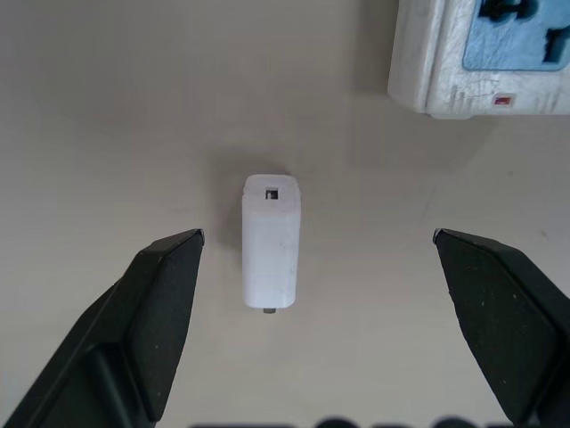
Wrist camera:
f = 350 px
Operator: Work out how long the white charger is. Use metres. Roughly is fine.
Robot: around 0.05m
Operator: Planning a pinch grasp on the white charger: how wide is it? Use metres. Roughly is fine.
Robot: Around 0.02m, I'd say.
